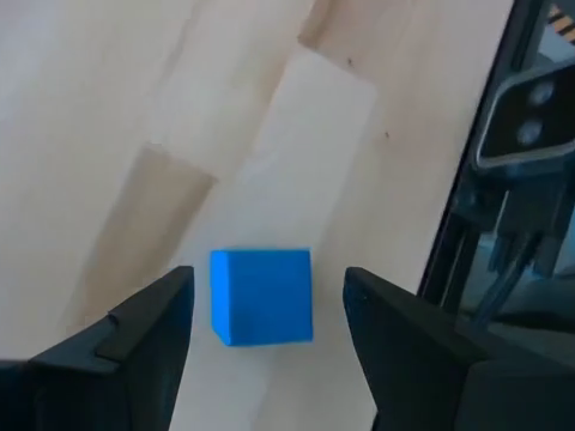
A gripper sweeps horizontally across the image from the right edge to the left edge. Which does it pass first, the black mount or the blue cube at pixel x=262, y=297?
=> the black mount
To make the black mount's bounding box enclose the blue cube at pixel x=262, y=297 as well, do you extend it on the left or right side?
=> left
